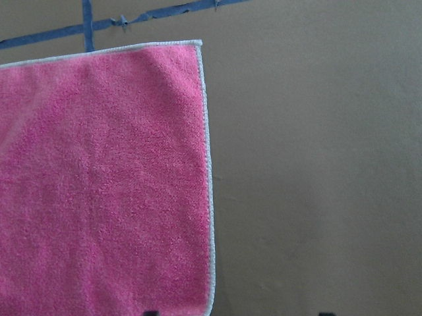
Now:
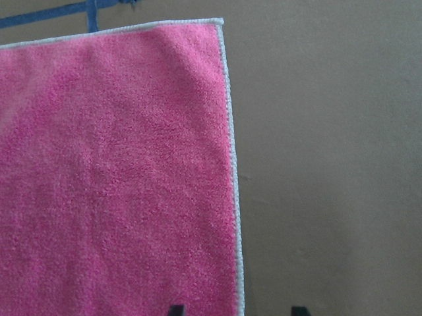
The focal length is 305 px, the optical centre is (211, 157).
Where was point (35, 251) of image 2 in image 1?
[42, 240]
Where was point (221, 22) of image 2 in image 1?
[200, 44]
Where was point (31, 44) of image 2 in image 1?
[36, 62]
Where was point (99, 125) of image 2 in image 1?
[95, 133]
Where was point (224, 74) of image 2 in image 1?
[202, 89]
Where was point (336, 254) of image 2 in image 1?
[292, 242]
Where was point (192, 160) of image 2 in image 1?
[173, 164]
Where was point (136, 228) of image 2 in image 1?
[127, 220]
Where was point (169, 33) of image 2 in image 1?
[154, 54]
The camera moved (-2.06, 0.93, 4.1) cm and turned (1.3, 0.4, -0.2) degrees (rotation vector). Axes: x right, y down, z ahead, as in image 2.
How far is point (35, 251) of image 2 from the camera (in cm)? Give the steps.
Match in image 1: (42, 240)
Lens distortion: small
With the camera's turn undone = (42, 240) rotated by (-1.3, -0.4, 0.2) degrees = (38, 247)
Parallax in y = 247 - 251 = -4 px, too small to triangulate
Estimated depth: about 22.1 cm
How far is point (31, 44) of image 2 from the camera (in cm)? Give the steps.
Match in image 1: (36, 62)
Lens distortion: small
With the camera's turn undone = (36, 62) rotated by (-1.3, -0.4, 0.2) degrees = (35, 69)
Parallax in y = 69 - 44 = 25 px
Pixels from centre = 69 - 157 = -88 px
Depth = (focal length * move down - pixels from centre * move ahead) / parallax = (305 * 0.93 - (-88) * 4.1) / 25 = (283.65 - (-360.8)) / 25 = 644.45 / 25 = 25.8 cm
